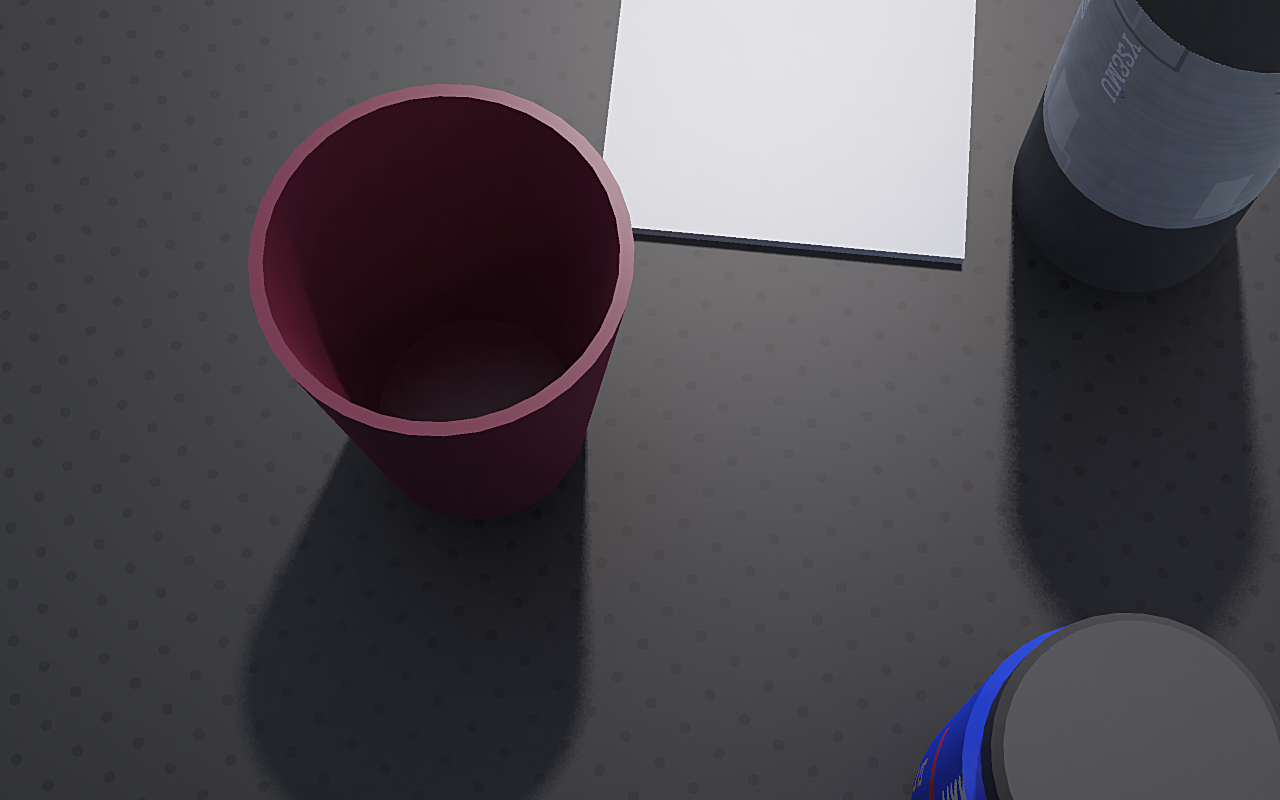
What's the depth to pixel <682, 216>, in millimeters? 497mm.
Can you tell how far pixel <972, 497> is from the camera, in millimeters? Depth: 474mm.
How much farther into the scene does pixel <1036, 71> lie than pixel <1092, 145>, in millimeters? That's about 76mm.
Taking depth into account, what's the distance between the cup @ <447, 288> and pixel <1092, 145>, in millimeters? It comes to 162mm.
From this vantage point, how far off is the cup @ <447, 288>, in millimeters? The depth is 470mm.
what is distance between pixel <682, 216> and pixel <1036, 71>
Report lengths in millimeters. Approximately 109mm.
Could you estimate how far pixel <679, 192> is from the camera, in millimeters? Close to 499mm.
